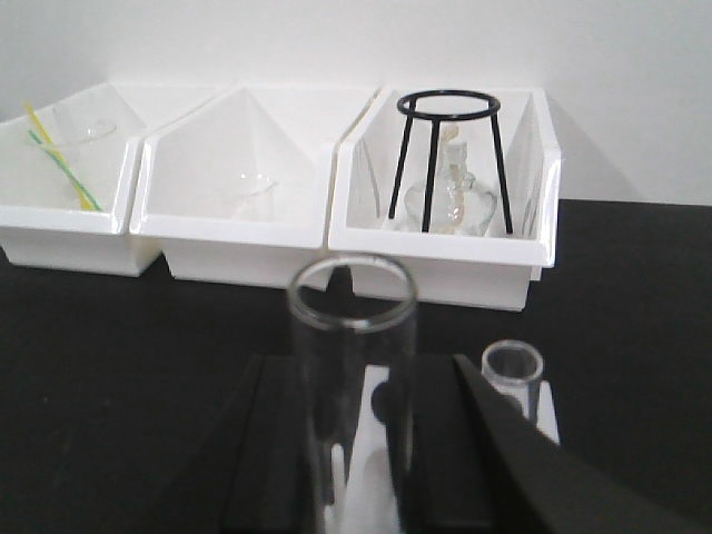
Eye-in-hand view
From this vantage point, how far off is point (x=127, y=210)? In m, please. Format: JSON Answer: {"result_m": 0.427}
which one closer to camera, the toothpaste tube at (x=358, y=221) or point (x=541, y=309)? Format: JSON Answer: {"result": null}
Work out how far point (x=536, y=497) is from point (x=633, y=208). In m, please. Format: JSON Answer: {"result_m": 0.549}
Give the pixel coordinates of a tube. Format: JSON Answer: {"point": [353, 333]}
